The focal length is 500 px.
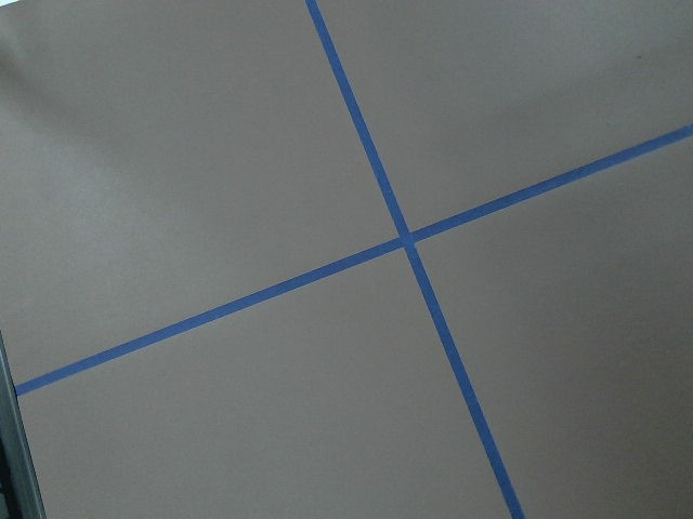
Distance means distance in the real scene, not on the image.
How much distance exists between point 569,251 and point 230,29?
387 millimetres

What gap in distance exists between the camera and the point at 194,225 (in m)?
0.48

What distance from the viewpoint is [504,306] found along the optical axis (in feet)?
1.43

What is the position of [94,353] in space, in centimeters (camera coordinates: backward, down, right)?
(-46.9, 8.5, -23.5)

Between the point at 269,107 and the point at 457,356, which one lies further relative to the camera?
the point at 269,107

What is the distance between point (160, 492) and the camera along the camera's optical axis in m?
0.45

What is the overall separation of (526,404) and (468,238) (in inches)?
5.88

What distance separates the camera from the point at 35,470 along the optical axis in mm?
459

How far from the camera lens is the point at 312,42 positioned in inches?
19.32

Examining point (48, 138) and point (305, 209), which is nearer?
point (305, 209)

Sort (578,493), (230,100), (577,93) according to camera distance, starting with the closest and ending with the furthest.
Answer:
(578,493), (577,93), (230,100)

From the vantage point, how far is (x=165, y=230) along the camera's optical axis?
479mm

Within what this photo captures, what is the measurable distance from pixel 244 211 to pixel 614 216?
0.33m

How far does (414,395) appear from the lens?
17.03 inches

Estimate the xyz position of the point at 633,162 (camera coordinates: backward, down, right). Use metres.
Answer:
(-0.441, -0.088, 0.252)

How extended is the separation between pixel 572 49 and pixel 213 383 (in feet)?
1.47

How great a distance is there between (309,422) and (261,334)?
0.09m

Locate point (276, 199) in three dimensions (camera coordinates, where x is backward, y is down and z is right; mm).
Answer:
(-471, -59, -66)

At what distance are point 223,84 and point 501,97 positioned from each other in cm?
26.6

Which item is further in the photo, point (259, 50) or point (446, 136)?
point (259, 50)

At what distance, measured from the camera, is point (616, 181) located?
1.444ft

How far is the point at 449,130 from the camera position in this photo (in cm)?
46.3

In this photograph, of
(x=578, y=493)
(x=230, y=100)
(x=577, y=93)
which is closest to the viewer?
(x=578, y=493)
